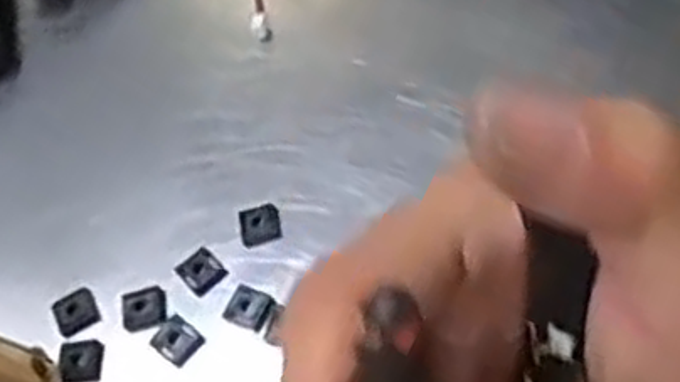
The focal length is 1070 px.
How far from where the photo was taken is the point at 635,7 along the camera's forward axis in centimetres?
40.1

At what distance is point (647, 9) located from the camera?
0.399m

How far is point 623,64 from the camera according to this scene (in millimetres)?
391

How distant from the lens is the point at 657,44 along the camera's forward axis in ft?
1.286

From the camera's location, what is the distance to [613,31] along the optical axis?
0.398 m

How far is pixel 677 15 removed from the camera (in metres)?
0.395

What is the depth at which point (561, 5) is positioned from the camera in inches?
16.56
